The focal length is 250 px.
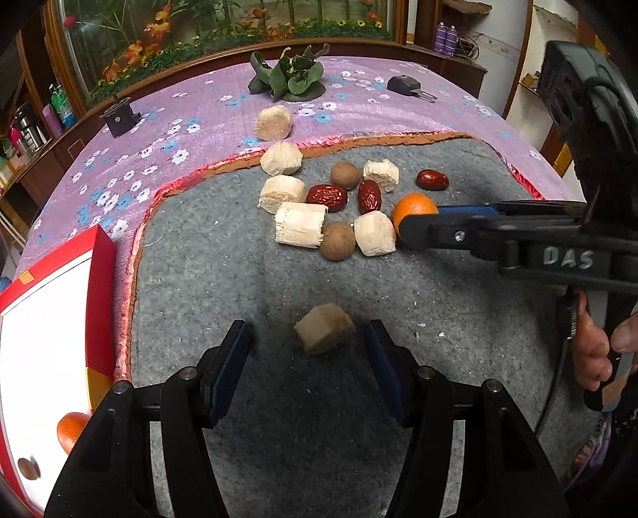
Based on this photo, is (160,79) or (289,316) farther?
(160,79)

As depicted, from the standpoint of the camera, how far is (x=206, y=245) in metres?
0.16

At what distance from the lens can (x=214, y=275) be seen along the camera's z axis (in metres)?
0.15

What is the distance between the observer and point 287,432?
3.85 inches

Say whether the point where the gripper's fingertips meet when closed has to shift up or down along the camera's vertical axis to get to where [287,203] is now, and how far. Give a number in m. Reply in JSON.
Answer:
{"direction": "up", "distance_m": 0.070}

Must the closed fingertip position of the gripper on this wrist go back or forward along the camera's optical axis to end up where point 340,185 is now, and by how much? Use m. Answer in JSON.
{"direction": "forward", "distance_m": 0.044}

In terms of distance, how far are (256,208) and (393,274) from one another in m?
0.10

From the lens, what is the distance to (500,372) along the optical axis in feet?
0.34

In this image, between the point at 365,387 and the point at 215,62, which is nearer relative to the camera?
the point at 365,387

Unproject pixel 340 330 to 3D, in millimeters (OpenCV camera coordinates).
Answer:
(15, 32, 108)

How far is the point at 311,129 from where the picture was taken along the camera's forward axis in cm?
24.5

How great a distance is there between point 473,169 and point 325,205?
0.17 meters

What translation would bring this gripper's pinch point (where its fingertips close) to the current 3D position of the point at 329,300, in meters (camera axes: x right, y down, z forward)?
(0.013, -0.012, 0.006)

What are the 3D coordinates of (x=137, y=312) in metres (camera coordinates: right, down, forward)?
(-0.112, 0.034, 0.134)

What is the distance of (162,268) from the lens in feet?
0.49

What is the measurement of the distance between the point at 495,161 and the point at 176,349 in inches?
13.71

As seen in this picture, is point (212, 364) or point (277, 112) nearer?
point (212, 364)

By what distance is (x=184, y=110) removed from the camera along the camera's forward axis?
0.33 meters

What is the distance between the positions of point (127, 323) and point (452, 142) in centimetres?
34.4

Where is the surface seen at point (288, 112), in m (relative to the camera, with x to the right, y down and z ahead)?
(-0.019, -0.158, 0.229)

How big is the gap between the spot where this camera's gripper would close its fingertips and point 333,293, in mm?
25

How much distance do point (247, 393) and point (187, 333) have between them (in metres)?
0.05

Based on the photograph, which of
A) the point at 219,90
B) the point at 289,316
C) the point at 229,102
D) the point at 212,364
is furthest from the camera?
the point at 219,90

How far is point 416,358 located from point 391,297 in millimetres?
39

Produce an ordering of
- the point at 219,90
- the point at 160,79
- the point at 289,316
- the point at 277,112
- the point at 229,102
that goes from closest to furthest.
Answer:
the point at 289,316 < the point at 277,112 < the point at 229,102 < the point at 219,90 < the point at 160,79

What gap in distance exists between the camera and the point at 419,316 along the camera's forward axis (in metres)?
0.13

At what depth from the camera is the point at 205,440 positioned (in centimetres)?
9.4
